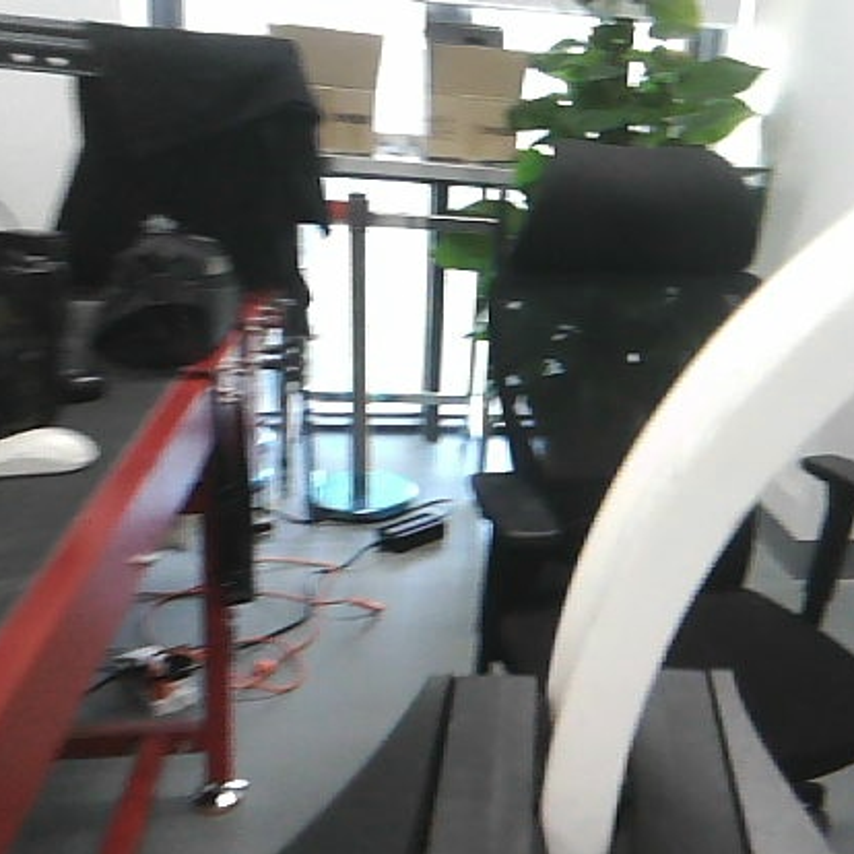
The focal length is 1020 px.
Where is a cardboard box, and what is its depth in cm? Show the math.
Position in the image: (475, 81)
Opposite edges: (473, 160), (479, 47)
Size in pixels = sqrt((479 - 473)^2 + (160 - 47)^2) = 113 px
True size: about 25.6 cm
Distance = focal length * true size / size in pixels = 1020 * 25.6 / 113 = 231.1 cm
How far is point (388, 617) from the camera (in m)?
2.178
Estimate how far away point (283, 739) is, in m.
1.782
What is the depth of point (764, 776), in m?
0.090
